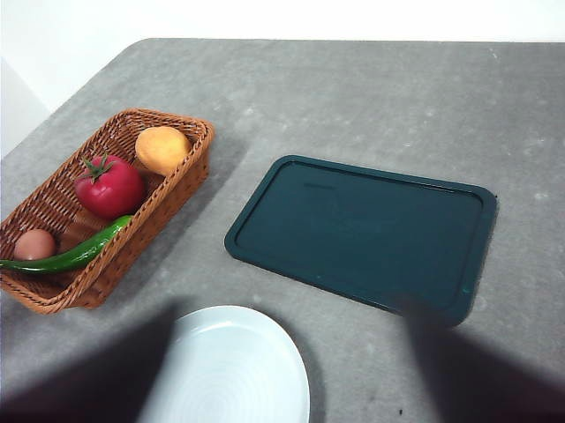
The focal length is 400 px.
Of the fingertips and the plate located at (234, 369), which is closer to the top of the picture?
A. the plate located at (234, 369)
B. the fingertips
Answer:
B.
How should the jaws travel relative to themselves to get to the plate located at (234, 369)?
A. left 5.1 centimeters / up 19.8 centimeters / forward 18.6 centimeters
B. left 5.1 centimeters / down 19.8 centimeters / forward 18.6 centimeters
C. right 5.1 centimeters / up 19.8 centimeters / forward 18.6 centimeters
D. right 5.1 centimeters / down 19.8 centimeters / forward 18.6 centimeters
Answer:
B.
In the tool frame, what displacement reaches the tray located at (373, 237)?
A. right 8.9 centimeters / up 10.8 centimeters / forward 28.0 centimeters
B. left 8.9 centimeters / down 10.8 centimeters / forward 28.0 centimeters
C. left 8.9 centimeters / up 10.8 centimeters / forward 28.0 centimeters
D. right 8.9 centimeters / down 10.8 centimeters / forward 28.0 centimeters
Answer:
D.
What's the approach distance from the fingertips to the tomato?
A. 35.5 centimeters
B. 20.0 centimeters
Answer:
A.
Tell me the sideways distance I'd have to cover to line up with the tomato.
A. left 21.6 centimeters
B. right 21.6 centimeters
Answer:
A.
